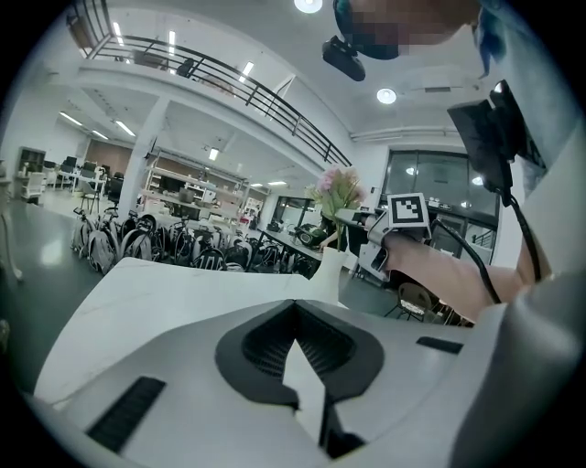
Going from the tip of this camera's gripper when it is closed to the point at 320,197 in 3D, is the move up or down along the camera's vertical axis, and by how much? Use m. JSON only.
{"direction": "up", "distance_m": 0.147}

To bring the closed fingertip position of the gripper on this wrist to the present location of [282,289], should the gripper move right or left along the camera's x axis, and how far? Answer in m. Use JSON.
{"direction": "left", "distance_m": 0.045}

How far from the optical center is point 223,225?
9.587ft

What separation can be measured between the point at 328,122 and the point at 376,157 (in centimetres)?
191.4

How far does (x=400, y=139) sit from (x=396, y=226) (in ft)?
17.284

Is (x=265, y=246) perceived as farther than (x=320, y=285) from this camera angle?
Yes

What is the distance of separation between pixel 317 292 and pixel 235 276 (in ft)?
0.996

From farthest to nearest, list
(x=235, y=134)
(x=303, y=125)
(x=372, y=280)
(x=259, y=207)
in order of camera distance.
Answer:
(x=259, y=207), (x=372, y=280), (x=303, y=125), (x=235, y=134)

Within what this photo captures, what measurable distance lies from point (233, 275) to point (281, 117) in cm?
363.3

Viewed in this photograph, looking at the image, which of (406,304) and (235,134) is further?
(235,134)

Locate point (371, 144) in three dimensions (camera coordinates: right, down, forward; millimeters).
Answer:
(2735, -3102, 3935)

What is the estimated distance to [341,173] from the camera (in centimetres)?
30.8

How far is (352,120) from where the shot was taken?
12.498ft

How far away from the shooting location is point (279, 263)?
2.123 metres

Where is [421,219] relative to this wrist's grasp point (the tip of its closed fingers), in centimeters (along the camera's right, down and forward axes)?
(19.1, -7.5, 5.7)

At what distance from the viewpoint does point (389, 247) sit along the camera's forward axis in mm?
211

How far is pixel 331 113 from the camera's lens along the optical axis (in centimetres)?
348.8

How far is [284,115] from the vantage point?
9.079 feet

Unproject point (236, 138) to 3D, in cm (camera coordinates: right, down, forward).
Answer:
(-125.7, -215.8, 263.2)

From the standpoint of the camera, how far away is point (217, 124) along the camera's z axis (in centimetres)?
212.4

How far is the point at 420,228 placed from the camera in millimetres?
172

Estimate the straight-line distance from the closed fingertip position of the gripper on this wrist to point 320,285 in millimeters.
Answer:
214

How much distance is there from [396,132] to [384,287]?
4594mm

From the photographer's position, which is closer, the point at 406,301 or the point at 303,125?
the point at 406,301

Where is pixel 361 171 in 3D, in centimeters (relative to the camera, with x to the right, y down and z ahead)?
(231.8, -211.5, 415.7)

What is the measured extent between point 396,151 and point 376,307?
4.777 metres

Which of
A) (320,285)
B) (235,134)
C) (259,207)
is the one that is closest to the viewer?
(320,285)
